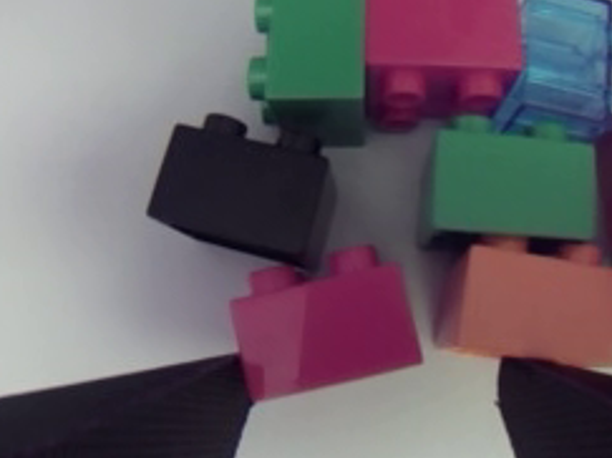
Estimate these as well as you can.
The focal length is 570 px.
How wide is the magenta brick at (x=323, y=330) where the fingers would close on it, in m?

0.018

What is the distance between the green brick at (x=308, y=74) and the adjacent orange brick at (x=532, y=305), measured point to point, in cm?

6.0

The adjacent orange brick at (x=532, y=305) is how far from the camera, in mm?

101

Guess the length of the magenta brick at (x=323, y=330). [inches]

1.2

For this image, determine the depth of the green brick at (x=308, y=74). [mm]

107

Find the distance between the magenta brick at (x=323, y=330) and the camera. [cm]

10.0

